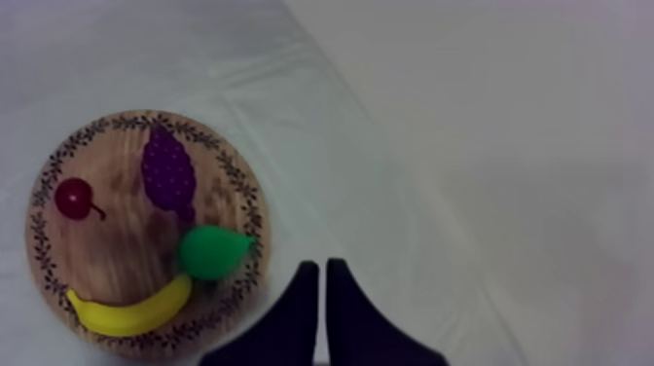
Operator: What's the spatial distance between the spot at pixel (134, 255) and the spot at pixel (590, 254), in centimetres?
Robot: I get 59.9 centimetres.
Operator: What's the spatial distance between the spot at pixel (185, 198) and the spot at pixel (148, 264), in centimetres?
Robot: I get 9.0 centimetres.
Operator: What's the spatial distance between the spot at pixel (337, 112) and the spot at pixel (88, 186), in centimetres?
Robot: I get 37.9 centimetres.
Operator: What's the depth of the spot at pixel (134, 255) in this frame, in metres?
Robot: That's 0.385 metres.
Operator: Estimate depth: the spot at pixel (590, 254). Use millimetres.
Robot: I'd estimate 449 millimetres.
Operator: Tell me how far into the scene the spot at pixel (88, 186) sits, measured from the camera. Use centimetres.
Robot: About 36.4 centimetres.
